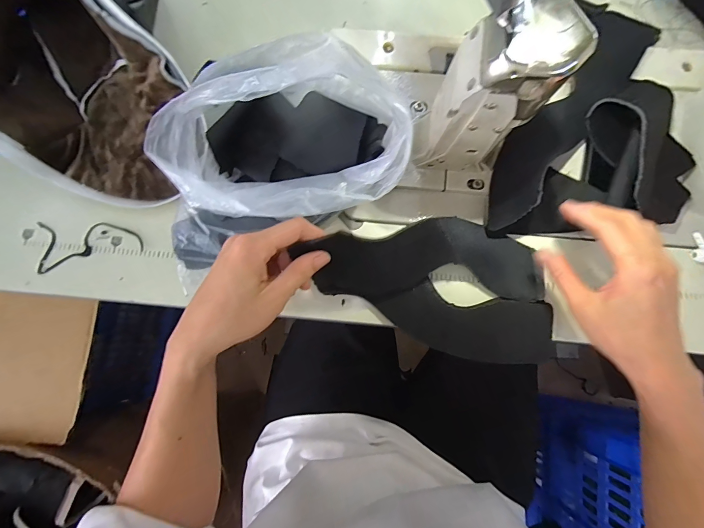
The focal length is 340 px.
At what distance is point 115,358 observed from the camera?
59.3 cm

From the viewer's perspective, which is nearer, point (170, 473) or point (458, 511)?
point (170, 473)

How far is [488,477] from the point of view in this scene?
1.465 feet

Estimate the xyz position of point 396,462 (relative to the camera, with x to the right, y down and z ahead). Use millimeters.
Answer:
(55, 250, 432)

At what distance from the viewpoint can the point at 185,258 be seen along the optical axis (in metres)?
0.345

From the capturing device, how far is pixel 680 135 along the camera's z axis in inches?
14.88

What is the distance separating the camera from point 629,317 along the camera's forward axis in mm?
269

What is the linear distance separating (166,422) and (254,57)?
29.7cm

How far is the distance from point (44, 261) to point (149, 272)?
11.3 centimetres

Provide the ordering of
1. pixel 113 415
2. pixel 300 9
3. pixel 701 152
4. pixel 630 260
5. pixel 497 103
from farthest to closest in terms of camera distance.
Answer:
pixel 113 415
pixel 300 9
pixel 701 152
pixel 630 260
pixel 497 103

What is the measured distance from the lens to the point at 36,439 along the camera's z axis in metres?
0.483

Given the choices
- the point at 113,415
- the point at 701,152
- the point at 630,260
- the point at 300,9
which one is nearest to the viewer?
the point at 630,260

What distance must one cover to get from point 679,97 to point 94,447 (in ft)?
2.919

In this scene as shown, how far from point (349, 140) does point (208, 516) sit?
383 millimetres

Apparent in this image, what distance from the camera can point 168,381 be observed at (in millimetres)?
260

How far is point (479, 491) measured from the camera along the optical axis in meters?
0.405

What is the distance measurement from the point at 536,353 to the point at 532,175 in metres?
0.180

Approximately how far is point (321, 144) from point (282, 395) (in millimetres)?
383

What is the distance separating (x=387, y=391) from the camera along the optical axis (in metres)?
0.488

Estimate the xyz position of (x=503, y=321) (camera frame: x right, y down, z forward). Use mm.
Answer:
(156, 60, 354)

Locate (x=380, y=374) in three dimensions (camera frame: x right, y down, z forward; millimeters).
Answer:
(42, 160, 499)

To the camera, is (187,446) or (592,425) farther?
(592,425)

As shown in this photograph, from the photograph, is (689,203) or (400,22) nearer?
(689,203)
